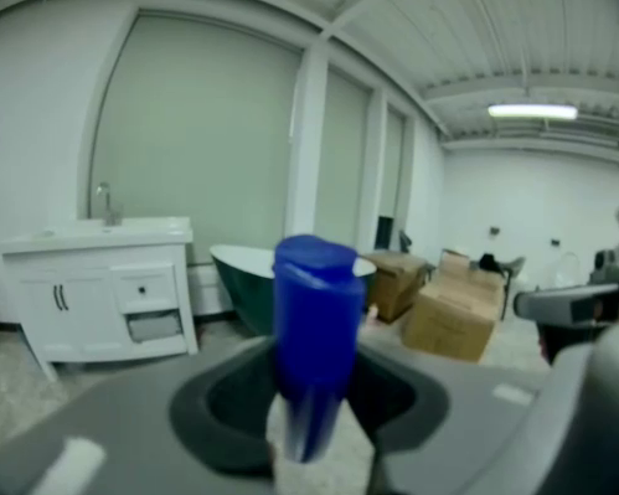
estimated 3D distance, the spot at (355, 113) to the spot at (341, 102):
0.23 m
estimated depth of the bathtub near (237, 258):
1.21 m
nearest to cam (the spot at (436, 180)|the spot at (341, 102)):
the spot at (341, 102)
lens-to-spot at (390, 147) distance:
2.30 m
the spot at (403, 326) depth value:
1.51 m
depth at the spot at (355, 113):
1.85 m
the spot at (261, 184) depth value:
1.46 m
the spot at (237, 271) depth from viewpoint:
0.79 m
